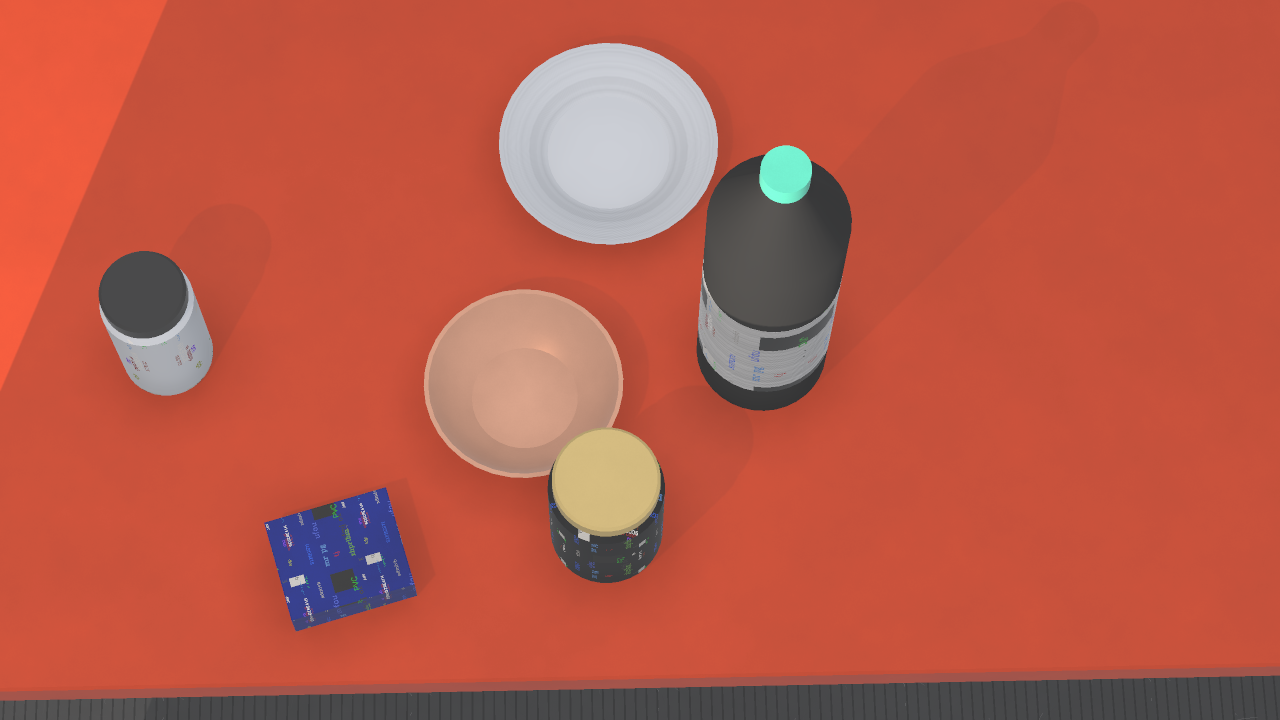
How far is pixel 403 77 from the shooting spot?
82.58 inches

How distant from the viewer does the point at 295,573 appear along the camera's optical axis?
1.946 metres

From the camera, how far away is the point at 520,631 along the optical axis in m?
1.966

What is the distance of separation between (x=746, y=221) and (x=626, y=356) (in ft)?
0.904

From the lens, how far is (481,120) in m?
2.087

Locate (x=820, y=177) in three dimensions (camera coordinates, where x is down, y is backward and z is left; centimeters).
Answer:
(-10.9, -179.0, -10.8)

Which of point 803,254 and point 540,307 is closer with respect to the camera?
point 803,254

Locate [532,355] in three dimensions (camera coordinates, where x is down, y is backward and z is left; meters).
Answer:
(-0.003, -2.025, 0.073)

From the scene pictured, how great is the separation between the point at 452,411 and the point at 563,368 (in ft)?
0.269

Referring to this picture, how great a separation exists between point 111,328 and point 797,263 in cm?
45.4

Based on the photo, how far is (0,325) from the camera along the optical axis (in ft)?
6.672

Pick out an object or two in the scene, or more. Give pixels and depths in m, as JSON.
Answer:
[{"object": "jar", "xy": [606, 505], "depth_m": 1.871}, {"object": "bottle", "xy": [771, 278], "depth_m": 1.794}]

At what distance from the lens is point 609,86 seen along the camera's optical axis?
6.852 ft

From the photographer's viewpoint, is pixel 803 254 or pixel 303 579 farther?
pixel 303 579

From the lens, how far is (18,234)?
2.056 metres

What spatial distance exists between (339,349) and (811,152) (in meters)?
0.354

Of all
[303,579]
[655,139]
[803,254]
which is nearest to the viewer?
[803,254]

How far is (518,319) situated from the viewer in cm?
202.0
